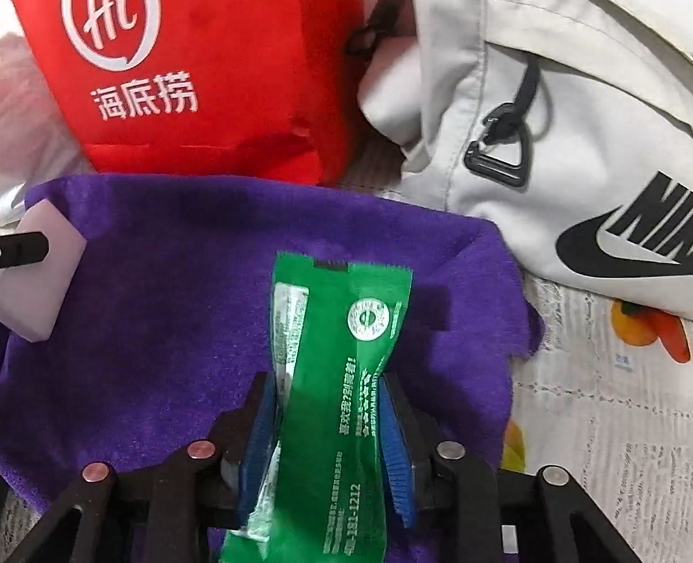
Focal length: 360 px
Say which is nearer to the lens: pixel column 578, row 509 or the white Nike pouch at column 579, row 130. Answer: pixel column 578, row 509
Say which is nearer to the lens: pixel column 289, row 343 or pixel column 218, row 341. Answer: pixel column 289, row 343
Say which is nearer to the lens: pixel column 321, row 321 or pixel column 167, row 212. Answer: pixel column 321, row 321
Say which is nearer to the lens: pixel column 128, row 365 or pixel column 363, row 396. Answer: pixel column 363, row 396
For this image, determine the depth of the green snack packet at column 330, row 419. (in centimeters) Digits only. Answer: 10.8
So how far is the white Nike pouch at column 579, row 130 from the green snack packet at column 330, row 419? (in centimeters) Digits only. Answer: 15.9
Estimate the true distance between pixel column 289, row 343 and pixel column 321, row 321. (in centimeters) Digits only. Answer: 1.4
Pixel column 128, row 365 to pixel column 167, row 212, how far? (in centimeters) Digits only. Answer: 10.4
